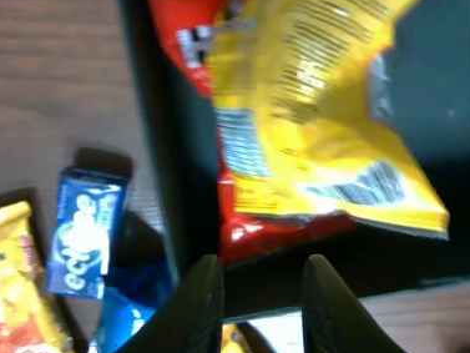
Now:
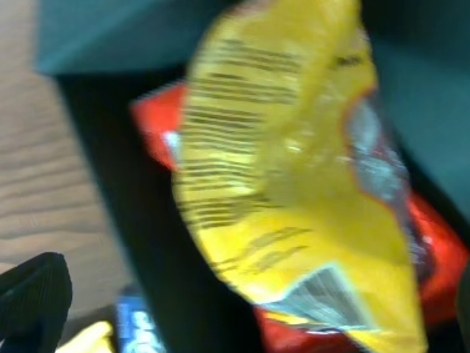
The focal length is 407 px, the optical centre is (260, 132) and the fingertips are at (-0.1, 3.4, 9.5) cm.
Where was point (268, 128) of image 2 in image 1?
[346, 56]
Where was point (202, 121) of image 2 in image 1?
[306, 36]
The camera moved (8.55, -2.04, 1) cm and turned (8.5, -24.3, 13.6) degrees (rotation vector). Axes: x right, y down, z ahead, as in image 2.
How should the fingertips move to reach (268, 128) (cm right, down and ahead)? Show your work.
Match in image 1: (346, 56)
Lens distortion: small
Without the rotation = (346, 56) rotated by (-8.5, 24.3, -13.6) degrees = (533, 65)
Parallax in x = 533 - 268 = 265 px
Pixels from centre = 533 - 260 = 273 px
Depth = (focal length * move right - pixels from centre * move ahead) / parallax = (407 * 8.55 - 273 * 1) / 265 = (3479.85 - 273) / 265 = 3206.85 / 265 = 12.1 cm
Right of the camera = (x - centre x) * depth / focal length = (268 - 260) * 12.1 / 407 = 0.2 cm
Down from the camera = (y - centre y) * depth / focal length = (128 - 132) * 12.1 / 407 = -0.1 cm
Offset = (right, down, depth) - fingertips = (0.2, -0.1, 12.1) - (-0.1, 3.4, 9.5) = (0.3, -3.5, 2.6) cm
Between the fingers? no
